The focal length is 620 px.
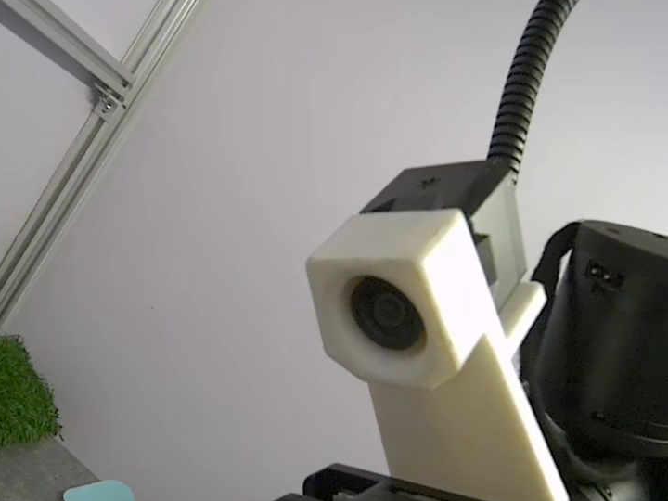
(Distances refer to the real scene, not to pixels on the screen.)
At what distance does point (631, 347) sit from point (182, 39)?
2.639ft

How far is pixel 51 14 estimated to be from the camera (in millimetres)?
686

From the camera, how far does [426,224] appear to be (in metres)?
0.114

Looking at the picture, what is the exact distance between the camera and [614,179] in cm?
73.9

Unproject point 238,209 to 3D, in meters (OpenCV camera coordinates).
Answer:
(-0.123, -0.044, 0.810)

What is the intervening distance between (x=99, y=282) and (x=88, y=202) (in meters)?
0.104

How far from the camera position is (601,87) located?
2.500 feet

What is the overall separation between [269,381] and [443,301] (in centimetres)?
67.1

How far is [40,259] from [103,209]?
10.7cm

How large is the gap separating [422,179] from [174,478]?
0.716 m

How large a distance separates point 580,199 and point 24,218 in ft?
2.266

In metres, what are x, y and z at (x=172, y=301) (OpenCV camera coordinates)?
(-0.210, 0.066, 0.800)

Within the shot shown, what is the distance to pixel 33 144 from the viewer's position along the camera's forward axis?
780mm

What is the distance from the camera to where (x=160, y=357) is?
0.787 m

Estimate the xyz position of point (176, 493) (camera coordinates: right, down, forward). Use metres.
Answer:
(-0.200, 0.290, 0.749)

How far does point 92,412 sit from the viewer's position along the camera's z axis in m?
0.787

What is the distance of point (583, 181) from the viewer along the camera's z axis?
746mm

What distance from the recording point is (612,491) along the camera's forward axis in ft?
0.552
